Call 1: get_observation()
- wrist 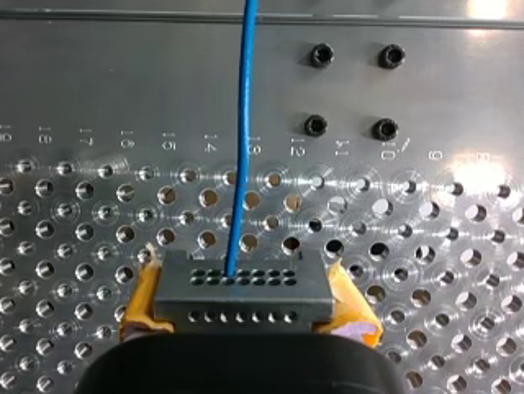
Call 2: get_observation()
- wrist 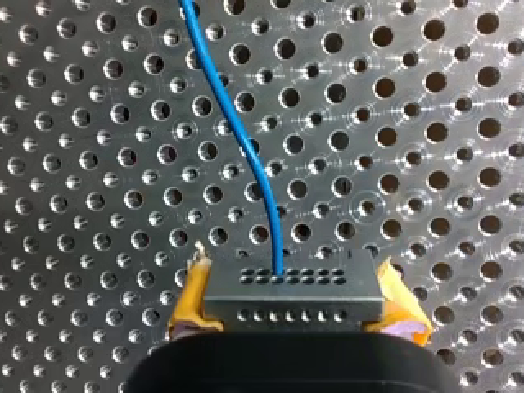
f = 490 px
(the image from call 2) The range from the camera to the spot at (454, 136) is 0.201 m.
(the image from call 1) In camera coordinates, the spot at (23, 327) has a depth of 0.244 m.
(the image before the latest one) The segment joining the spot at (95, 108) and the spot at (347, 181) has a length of 0.122 m.
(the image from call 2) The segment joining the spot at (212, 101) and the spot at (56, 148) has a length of 0.082 m.
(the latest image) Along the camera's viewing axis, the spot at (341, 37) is 0.206 m out.
